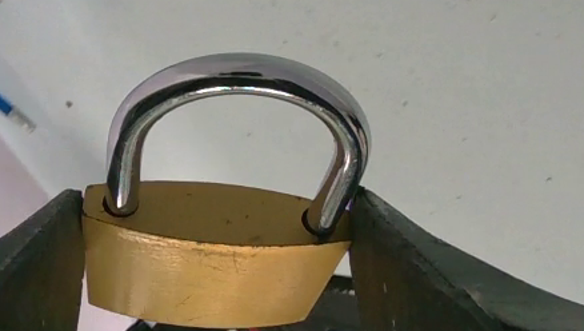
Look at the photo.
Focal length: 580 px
distance from camera to the spot at pixel (56,276)? Answer: around 10.4 centimeters
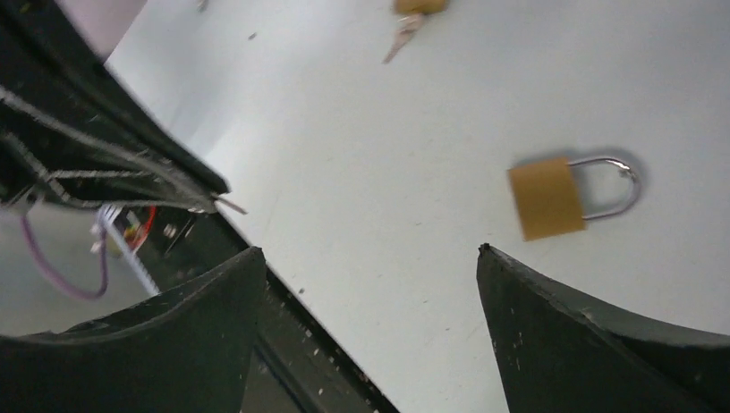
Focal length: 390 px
distance from camera to the spot at pixel (555,348)? Answer: around 8.4 centimeters
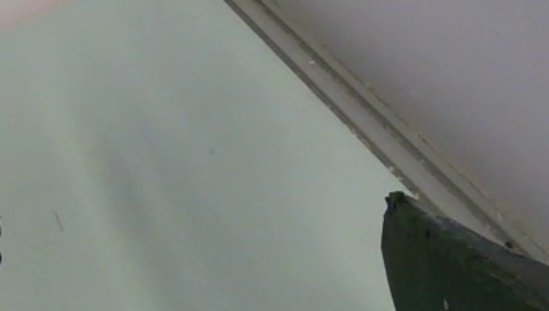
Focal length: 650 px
distance from camera to the spot at pixel (501,134)? Answer: around 46.9 centimeters
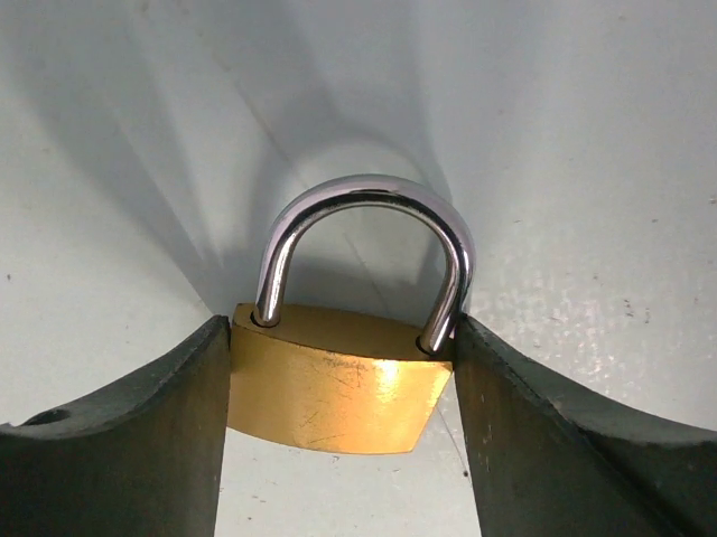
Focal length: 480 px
distance from camera to the spot at pixel (225,349)? Answer: around 12.7 centimeters
